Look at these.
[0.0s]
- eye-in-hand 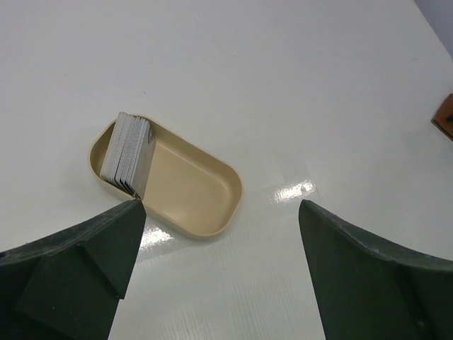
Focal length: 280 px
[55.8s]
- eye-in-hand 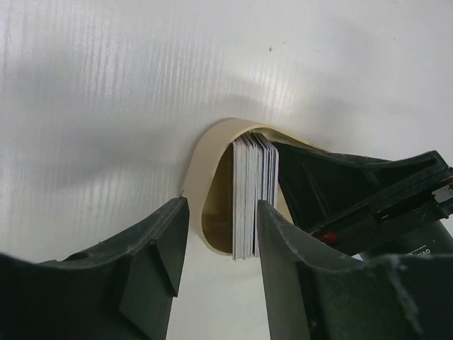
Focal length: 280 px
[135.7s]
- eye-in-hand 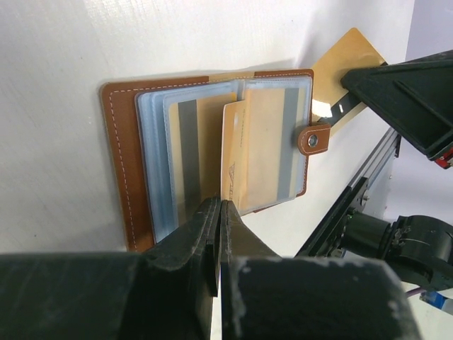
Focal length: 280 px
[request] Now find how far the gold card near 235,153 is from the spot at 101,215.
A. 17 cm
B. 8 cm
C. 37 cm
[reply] B.
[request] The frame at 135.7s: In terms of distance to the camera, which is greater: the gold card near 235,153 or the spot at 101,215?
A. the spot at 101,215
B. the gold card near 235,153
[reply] B.
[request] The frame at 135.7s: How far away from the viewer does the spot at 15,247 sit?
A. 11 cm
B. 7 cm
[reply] A.
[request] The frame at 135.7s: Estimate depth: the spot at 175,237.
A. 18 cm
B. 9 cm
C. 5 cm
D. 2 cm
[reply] B.
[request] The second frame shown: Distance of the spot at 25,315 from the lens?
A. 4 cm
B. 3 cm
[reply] A.
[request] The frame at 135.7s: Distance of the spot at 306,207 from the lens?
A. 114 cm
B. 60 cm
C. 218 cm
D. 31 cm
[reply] D.
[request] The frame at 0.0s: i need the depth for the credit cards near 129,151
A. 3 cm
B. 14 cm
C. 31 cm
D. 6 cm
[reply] C.
